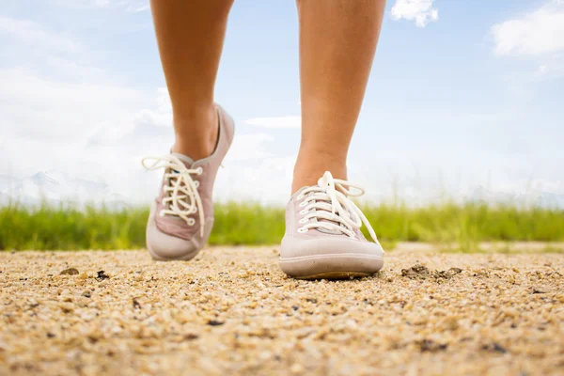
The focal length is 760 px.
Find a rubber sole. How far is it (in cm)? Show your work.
Pixel: (332, 266)
Endpoints: (280, 267), (383, 264)
Size in the image = sqrt((383 - 280)^2 + (267 - 264)^2) = 103 px
Actual size ≈ 8.5 cm
Distance = focal length * actual size / size in the image = 760 * 8.5 / 103 = 62.7 cm
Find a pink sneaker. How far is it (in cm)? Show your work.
Pixel: (185, 198)
Endpoints: (163, 258), (221, 108)
Size in the image = sqrt((221 - 163)^2 + (258 - 108)^2) = 161 px
Actual size ≈ 17.9 cm
Distance = focal length * actual size / size in the image = 760 * 17.9 / 161 = 84.5 cm
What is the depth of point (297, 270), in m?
0.63
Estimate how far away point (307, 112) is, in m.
0.68
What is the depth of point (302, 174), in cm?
68.4
